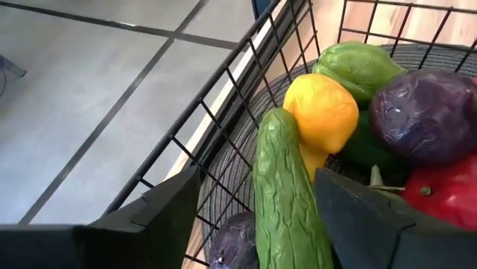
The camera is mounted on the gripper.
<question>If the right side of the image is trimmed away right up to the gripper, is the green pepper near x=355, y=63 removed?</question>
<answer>yes</answer>
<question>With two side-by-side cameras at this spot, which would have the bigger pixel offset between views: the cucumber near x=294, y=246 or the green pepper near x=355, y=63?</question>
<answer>the cucumber</answer>
